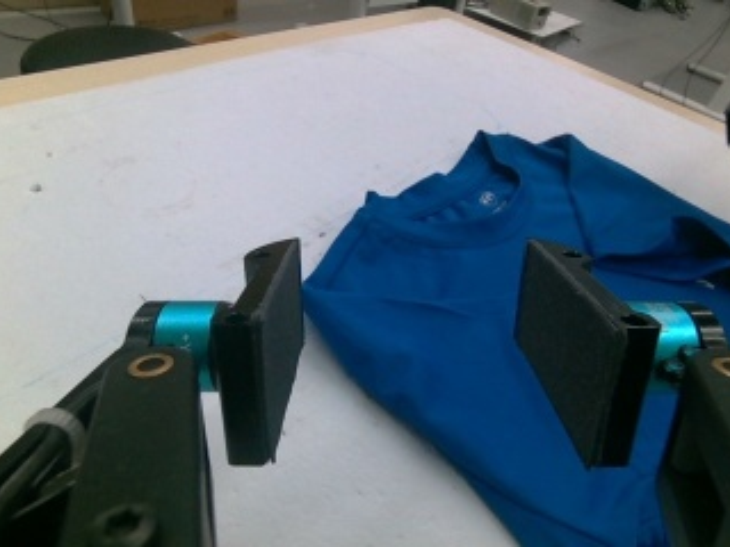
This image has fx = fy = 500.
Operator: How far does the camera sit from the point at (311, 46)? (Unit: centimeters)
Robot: That's 46.2 cm.
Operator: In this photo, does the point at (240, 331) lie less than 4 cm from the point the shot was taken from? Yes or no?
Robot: No
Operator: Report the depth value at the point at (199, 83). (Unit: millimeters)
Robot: About 373 mm from the camera.
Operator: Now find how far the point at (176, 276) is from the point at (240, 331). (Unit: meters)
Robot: About 0.168 m.
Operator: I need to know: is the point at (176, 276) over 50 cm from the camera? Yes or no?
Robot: No
